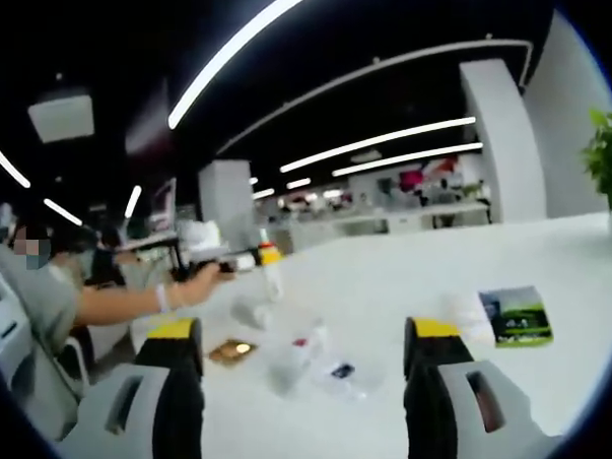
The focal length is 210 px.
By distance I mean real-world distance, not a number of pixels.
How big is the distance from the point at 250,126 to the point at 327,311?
4.096m

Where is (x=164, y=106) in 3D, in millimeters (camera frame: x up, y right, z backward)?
(515, -589, -650)

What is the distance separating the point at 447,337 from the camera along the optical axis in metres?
0.074

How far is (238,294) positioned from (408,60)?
2993mm

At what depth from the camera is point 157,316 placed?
402mm

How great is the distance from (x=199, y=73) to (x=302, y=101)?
5.645 ft

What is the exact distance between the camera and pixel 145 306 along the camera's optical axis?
1.004ft

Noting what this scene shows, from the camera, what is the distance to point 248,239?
14.773ft

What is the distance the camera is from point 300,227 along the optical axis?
3283 mm

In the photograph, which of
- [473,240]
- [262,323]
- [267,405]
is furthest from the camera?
[473,240]

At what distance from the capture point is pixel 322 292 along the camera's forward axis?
0.469 meters

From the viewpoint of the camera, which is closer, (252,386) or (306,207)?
(252,386)

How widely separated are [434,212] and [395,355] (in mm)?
2391

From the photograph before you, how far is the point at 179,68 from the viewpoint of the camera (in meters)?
1.720

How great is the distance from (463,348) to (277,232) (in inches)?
148.46

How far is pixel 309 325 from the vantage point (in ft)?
1.083

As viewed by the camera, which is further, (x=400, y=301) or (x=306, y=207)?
(x=306, y=207)

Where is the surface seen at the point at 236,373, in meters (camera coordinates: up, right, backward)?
(-0.181, -0.086, -0.217)

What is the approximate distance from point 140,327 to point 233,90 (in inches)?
132.66

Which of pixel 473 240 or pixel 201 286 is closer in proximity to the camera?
pixel 201 286

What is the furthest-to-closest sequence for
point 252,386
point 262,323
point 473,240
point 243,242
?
point 243,242 > point 473,240 > point 262,323 > point 252,386

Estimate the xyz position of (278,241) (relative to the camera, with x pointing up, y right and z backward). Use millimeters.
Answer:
(-207, -485, -3805)

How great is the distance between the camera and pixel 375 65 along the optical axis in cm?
206.5
